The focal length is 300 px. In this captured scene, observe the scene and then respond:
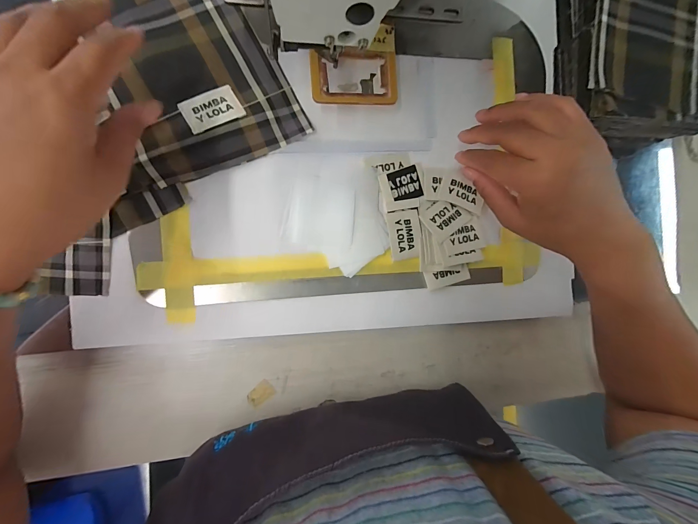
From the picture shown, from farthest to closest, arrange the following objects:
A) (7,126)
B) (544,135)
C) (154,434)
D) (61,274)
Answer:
(154,434), (61,274), (544,135), (7,126)

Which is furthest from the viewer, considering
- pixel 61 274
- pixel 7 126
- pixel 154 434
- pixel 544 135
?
pixel 154 434

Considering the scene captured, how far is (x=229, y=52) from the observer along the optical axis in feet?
0.90

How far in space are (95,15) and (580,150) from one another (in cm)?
33.0

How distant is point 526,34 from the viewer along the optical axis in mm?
327

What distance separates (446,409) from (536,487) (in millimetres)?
76

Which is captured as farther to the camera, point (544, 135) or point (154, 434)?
point (154, 434)

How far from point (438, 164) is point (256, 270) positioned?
0.21 meters

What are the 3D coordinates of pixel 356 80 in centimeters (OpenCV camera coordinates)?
(0.8, -18.2, 29.6)

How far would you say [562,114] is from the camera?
0.728 feet

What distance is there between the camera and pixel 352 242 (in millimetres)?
285

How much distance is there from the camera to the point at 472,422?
0.23 meters

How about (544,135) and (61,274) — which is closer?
(544,135)

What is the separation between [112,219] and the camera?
256 millimetres

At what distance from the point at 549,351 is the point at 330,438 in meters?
0.28

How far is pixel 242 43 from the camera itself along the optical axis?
277mm

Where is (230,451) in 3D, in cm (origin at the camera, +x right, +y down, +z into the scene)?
(-9.1, 14.4, 22.6)

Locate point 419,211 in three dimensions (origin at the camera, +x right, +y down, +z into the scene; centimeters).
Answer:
(7.2, -5.1, 30.0)

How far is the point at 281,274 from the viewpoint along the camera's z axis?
28.4 cm

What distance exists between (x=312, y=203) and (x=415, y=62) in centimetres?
18.3

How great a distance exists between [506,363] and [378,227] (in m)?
0.22

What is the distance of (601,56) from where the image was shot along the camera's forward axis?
0.28 metres

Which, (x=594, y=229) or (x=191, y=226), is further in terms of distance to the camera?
(x=191, y=226)
